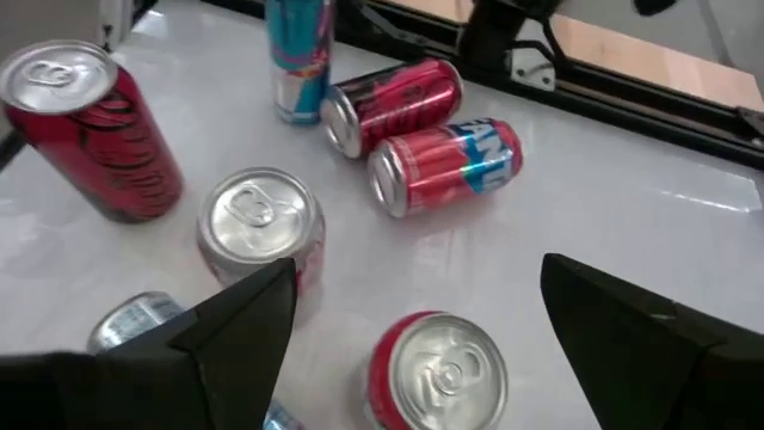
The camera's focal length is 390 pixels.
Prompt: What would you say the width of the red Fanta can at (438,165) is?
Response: Best guess: 2.3 in.

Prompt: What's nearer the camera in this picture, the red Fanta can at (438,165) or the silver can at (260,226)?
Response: The nearer one is the silver can.

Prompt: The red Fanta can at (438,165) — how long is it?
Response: I'd say 5.0 in.

